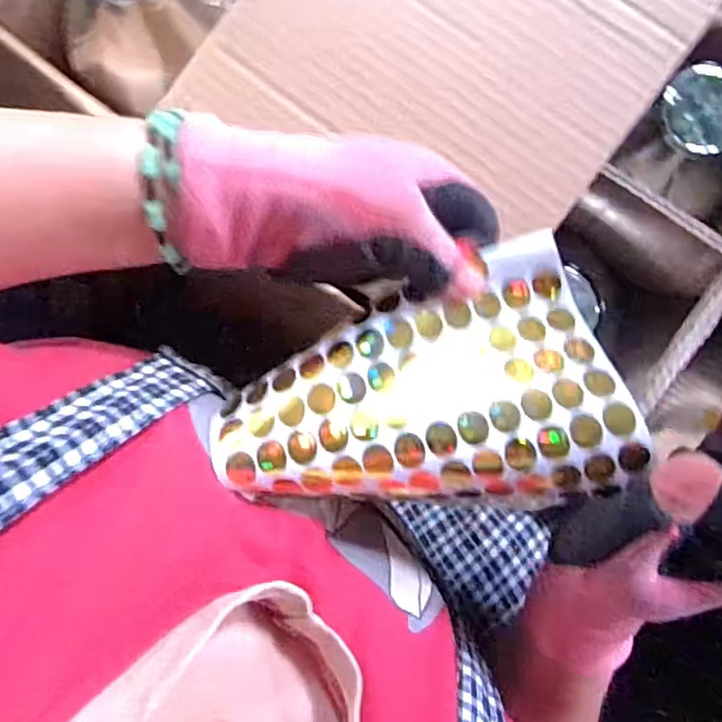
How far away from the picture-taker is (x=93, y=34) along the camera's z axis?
1.360ft

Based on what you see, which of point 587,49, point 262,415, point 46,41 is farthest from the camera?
point 46,41

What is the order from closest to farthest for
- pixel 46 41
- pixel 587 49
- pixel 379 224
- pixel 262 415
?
pixel 379 224 < pixel 262 415 < pixel 587 49 < pixel 46 41

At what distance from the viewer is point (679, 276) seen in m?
0.39

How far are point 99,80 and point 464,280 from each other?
313 mm

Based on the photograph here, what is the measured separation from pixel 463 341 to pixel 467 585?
0.18 m

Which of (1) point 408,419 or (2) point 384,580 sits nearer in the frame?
(1) point 408,419

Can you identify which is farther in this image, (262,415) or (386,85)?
(386,85)

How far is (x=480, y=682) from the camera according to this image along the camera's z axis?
29.3 cm

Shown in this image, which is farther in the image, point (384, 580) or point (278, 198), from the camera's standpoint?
point (384, 580)

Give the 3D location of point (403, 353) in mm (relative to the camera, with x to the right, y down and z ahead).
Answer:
(18, -3, 266)

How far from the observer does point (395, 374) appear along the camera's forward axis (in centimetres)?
26.4

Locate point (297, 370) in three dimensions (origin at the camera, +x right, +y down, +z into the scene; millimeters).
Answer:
(-26, 4, 271)

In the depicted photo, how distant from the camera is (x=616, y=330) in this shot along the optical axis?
438 millimetres

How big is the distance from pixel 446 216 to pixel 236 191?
0.279 feet

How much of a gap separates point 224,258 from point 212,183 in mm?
31

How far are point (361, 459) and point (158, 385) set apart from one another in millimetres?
91

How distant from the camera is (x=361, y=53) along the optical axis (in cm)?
36.4

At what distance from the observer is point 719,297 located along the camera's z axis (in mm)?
372

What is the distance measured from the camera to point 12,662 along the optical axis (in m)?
0.16

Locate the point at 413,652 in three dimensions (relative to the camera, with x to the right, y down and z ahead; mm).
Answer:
(22, 121, 270)

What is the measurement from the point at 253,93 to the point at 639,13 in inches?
8.52

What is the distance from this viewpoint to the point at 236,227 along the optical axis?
0.25m
